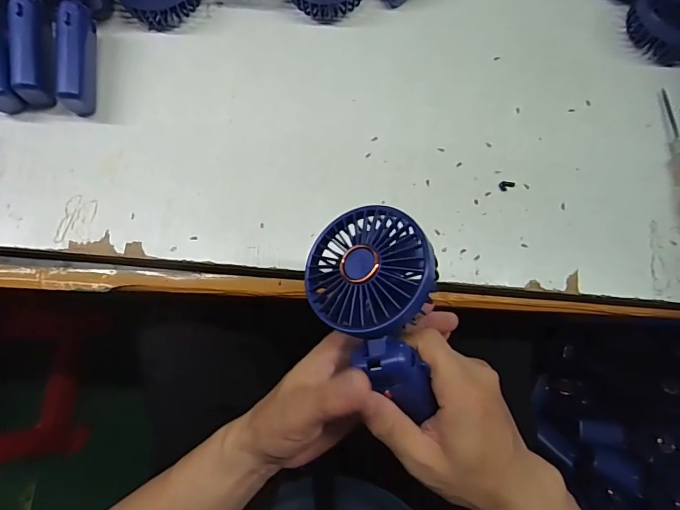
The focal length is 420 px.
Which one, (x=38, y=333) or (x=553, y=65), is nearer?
(x=553, y=65)

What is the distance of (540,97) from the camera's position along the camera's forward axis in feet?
1.434

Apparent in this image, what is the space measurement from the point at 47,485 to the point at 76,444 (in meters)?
0.109

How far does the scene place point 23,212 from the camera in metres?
0.387

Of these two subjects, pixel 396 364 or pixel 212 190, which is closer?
pixel 396 364

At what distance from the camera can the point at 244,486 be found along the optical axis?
1.016ft

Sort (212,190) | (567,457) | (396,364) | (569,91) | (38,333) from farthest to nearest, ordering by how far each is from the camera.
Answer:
1. (38,333)
2. (567,457)
3. (569,91)
4. (212,190)
5. (396,364)

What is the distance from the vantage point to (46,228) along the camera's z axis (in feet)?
1.258

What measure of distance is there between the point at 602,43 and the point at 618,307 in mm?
275

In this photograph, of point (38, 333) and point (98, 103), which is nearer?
point (98, 103)

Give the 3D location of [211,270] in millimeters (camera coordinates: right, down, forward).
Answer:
(-119, 14, 389)

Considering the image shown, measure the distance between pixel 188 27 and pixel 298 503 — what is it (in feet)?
1.650

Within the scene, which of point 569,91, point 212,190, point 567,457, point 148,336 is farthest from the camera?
point 567,457

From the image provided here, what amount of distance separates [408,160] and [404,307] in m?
0.210

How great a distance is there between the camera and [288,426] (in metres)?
0.257

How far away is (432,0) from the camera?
45.7cm

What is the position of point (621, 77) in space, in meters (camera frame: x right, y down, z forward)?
(0.291, -0.184, 0.449)

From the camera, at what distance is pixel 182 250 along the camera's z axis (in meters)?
0.385

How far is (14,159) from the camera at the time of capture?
400 mm

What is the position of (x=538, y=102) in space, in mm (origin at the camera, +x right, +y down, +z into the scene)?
(200, -155, 436)

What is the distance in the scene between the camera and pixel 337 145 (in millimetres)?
418

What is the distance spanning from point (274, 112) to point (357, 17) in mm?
141

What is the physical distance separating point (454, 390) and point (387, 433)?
0.048 meters
